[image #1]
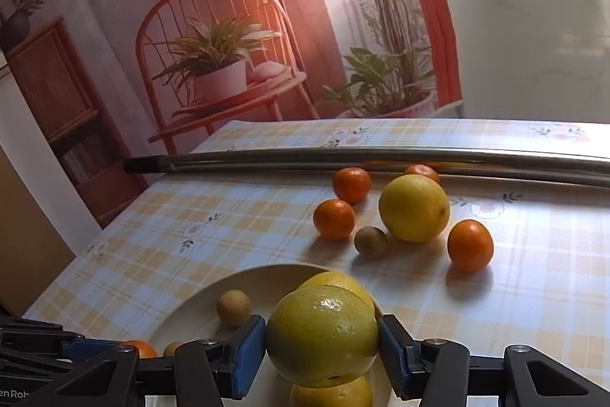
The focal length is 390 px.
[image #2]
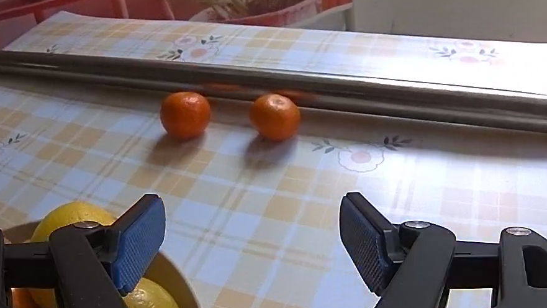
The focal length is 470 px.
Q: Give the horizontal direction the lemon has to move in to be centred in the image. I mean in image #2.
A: right
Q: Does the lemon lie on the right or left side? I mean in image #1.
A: right
